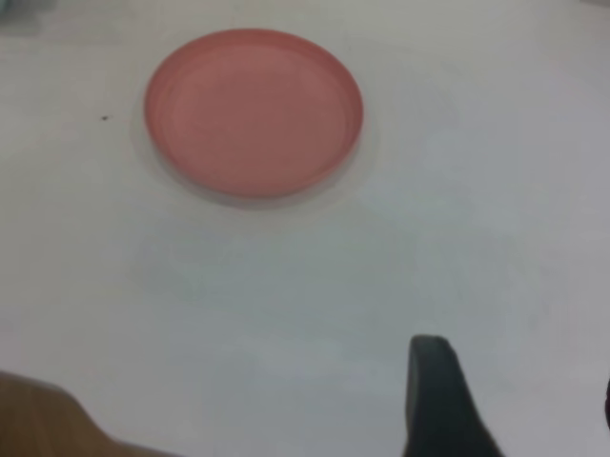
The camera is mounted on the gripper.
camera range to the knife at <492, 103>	Not visible.
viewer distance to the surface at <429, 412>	0.09 m.
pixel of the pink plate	<253, 109>
